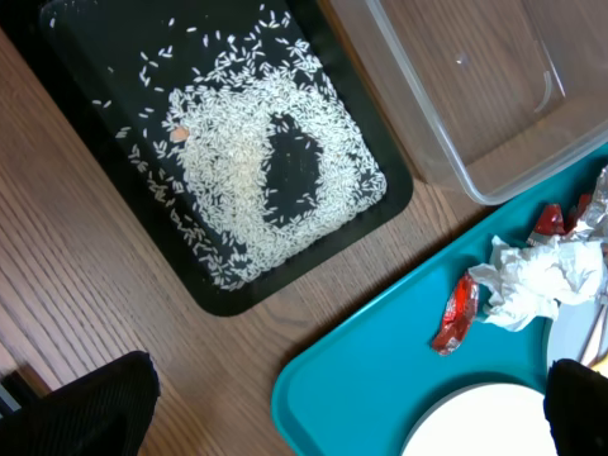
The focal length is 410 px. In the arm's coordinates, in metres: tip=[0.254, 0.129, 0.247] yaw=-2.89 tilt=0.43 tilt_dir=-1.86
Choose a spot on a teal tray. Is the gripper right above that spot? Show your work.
Teal tray: pixel (360, 385)
Spot straight below the gripper: (280, 241)
Offset right in the picture: about 0.070 m
Offset up in the picture: about -0.133 m
Picture right, in the arm's axes = (cos(yaw), sin(yaw)) = (cos(-2.89), sin(-2.89)) = (-0.969, -0.249)
Picture up, in the arm's axes = (-sin(yaw), cos(yaw)) = (0.249, -0.969)
Move = offset right * picture right + offset up * picture up = 0.070 * (-0.969, -0.249) + (-0.133) * (0.249, -0.969) = (-0.101, 0.111) m
Goal = tip + move = (0.254, 0.129) + (-0.101, 0.111) = (0.153, 0.240) m
Length of the move = sqrt((-0.101)^2 + 0.111^2) = 0.150 m
Lined up (within 0.02 m)? 0.150 >= 0.02, so no
